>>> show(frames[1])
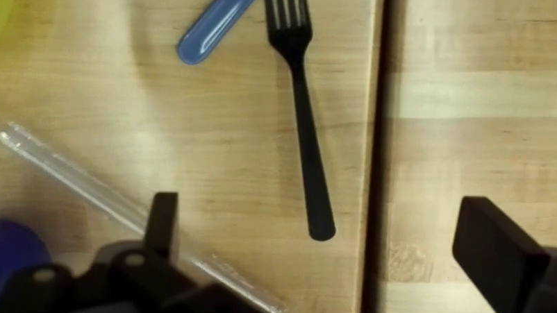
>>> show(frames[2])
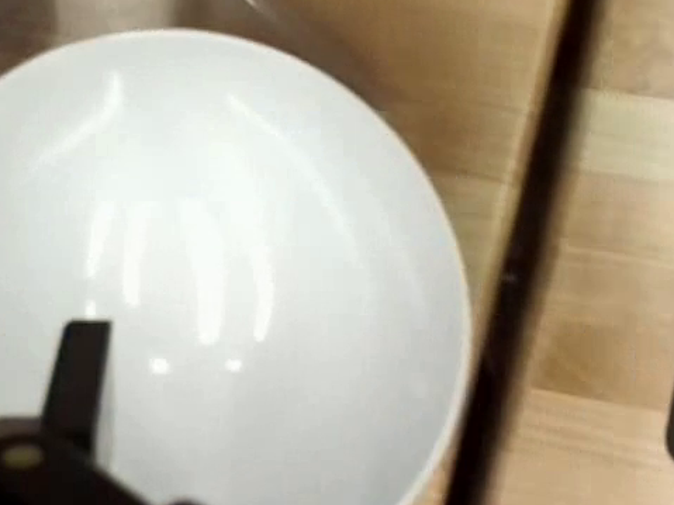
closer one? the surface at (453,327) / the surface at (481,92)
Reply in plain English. The surface at (453,327) is nearer the lens.
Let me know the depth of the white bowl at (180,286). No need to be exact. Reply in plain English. The depth is 35 centimeters.
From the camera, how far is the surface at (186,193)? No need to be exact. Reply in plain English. Looks like 34 centimeters.
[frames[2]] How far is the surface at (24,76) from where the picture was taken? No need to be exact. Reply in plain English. Somewhere near 28 centimeters.
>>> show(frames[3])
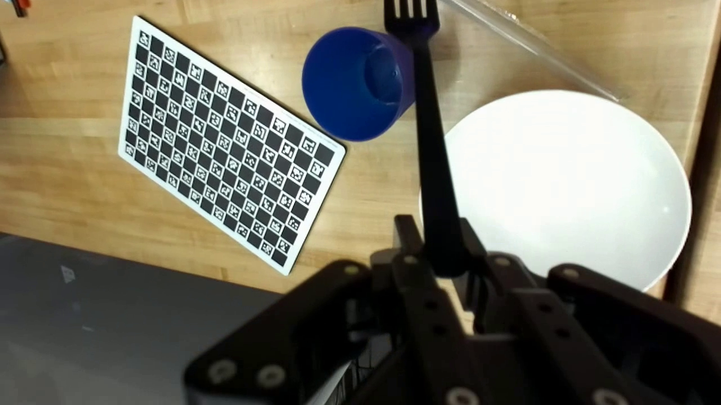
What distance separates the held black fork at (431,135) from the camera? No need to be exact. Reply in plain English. Roughly 17 centimeters.
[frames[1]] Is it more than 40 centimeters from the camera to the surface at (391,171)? no
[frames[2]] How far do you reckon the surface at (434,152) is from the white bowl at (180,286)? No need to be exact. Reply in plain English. Just about 10 centimeters.
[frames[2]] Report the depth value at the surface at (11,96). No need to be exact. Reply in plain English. Depth: 29 centimeters.
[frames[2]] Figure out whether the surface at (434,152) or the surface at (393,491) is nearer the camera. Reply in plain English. Pretty sure it's the surface at (393,491).
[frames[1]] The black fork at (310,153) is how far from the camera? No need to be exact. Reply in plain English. The depth is 28 centimeters.
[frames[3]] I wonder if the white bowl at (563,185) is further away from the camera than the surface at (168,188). no
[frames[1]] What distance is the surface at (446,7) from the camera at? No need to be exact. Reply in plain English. The surface at (446,7) sits about 30 centimeters away.
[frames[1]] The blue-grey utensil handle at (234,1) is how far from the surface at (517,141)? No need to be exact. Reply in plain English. I get 18 centimeters.
